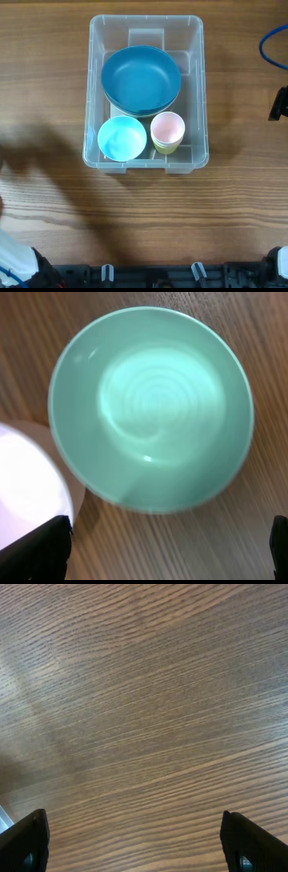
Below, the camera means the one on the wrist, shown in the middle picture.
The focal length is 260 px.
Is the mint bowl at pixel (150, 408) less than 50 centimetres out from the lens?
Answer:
yes
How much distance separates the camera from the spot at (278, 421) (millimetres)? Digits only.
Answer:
180
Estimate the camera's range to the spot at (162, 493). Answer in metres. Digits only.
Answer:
0.184
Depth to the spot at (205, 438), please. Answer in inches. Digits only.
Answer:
7.6
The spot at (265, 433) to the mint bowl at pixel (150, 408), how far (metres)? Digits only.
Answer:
0.089
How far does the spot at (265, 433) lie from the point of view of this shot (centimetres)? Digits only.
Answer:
18.5
